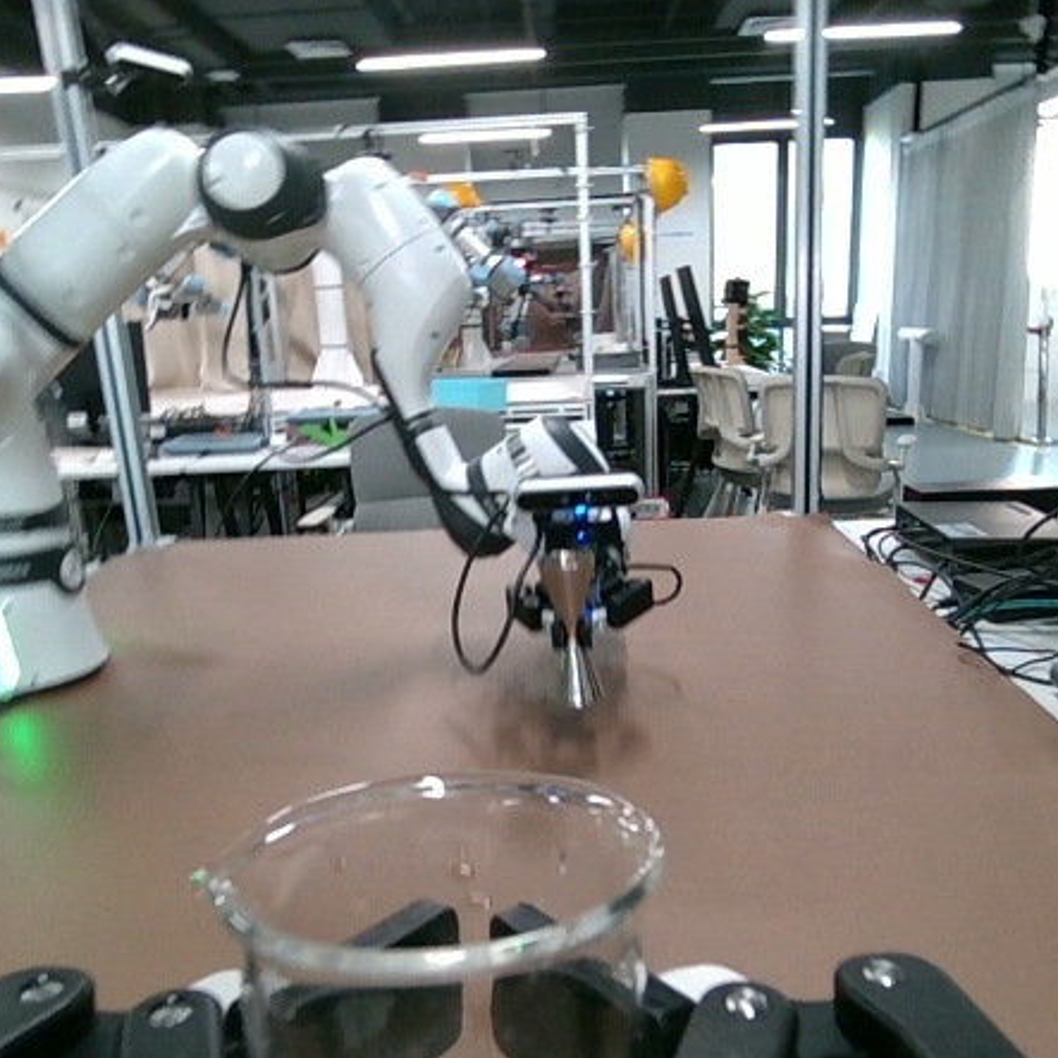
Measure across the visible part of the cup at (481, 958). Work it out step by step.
True size: about 4.6 cm
Endpoints: (244, 958), (641, 958)
Size in the image = 641 - 244 = 397 px
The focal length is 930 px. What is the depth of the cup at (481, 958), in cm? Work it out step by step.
Distance from the camera = focal length * true size / size in the image = 930 * 4.6 / 397 = 10.8 cm
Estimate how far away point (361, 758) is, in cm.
79.0
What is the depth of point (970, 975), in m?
0.502
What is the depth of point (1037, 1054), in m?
0.447
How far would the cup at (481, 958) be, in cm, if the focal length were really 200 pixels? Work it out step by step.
Distance from the camera = focal length * true size / size in the image = 200 * 4.6 / 397 = 2.3 cm
